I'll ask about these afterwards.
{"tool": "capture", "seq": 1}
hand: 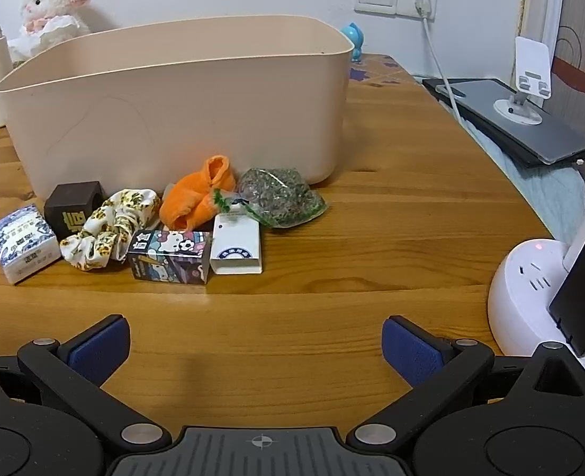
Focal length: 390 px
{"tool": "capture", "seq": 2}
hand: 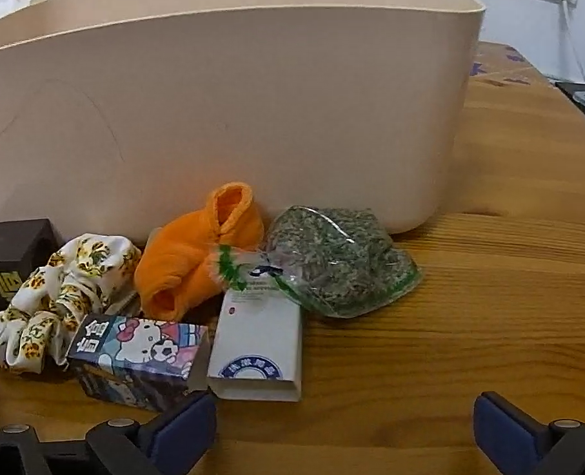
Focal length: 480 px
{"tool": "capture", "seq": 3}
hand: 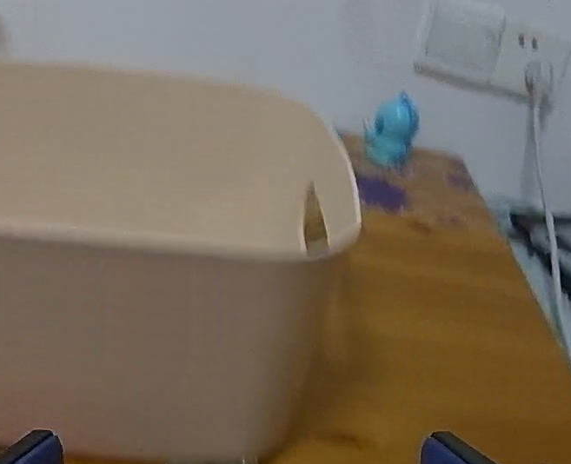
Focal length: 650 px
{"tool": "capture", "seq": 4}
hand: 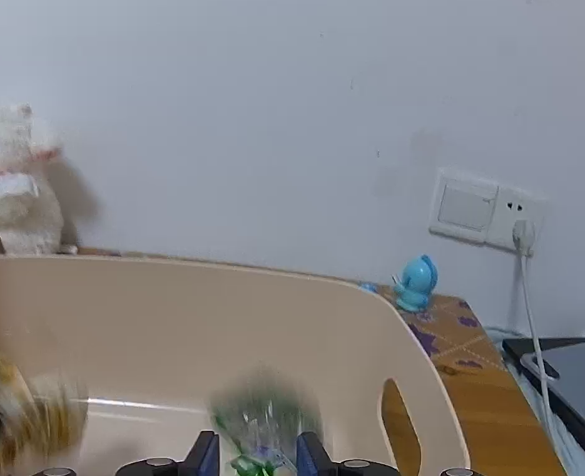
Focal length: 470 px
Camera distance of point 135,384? Roughly 31.7 centimeters.
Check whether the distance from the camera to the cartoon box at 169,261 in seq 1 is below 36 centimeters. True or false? true
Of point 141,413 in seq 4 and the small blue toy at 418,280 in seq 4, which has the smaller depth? Point 141,413 in seq 4.
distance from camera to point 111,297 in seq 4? Around 30.1 centimeters.
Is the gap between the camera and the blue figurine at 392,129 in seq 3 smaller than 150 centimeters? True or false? true
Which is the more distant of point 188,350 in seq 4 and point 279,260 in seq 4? The more distant is point 279,260 in seq 4.
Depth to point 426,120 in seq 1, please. I'd say 46.5 centimeters.
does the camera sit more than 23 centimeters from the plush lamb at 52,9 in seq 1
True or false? true
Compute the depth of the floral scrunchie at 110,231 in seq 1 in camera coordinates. Somewhere near 24.0 centimeters.
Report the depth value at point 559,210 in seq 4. That's 61.5 centimeters.
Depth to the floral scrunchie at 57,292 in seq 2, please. About 18.6 centimeters.
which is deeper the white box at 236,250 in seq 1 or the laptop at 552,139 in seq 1 The laptop is farther.
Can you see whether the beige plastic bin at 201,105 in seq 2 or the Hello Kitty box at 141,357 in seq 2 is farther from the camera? The beige plastic bin is further.
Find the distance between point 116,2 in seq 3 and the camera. I'd say 65.2 centimeters.
